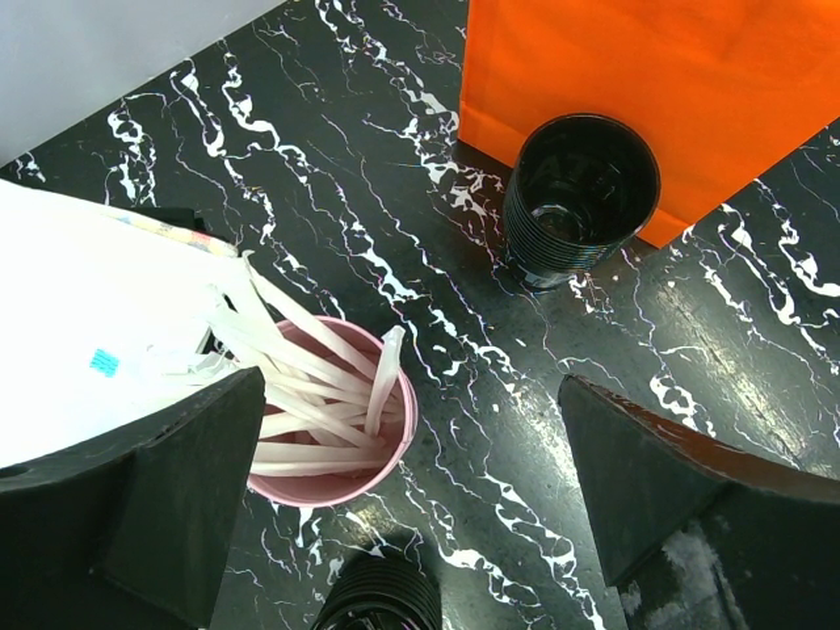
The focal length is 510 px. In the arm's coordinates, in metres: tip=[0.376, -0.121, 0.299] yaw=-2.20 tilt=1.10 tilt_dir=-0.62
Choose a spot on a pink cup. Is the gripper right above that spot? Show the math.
Pink cup: pixel (322, 491)
Where the gripper would land: (425, 423)
Gap right in the image ≈ -0.059 m
Gap up in the image ≈ -0.044 m
Image right, in the arm's axes = (cos(yaw), sin(yaw)) = (cos(-2.20), sin(-2.20)) = (-0.589, -0.808)
Image up, in the arm's axes = (-sin(yaw), cos(yaw)) = (0.808, -0.589)
Move = gap right × image right + gap up × image up = -0.059 × (-0.589, -0.808) + (-0.044) × (0.808, -0.589) = (-0.001, 0.074) m
Goal = tip + move = (0.376, -0.121) + (-0.001, 0.074) = (0.375, -0.047) m
Length of the move = √((-0.001)² + 0.074²) = 0.074 m
Lined up (within 0.02 m)? 0.074 ≥ 0.02, so no
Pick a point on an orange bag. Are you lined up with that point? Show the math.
Orange bag: pixel (725, 84)
Where the gripper would land: (425, 423)
Gap right in the image ≈ 0.156 m
Gap up in the image ≈ 0.166 m
Image right, in the arm's axes = (cos(yaw), sin(yaw)) = (cos(-2.20), sin(-2.20)) = (-0.589, -0.808)
Image up, in the arm's axes = (-sin(yaw), cos(yaw)) = (0.808, -0.589)
Move = gap right × image right + gap up × image up = 0.156 × (-0.589, -0.808) + 0.166 × (0.808, -0.589) = (0.042, -0.224) m
Goal = tip + move = (0.376, -0.121) + (0.042, -0.224) = (0.418, -0.345) m
Length of the move = √(0.042² + (-0.224)²) = 0.228 m
Lined up (within 0.02 m)? 0.228 ≥ 0.02, so no
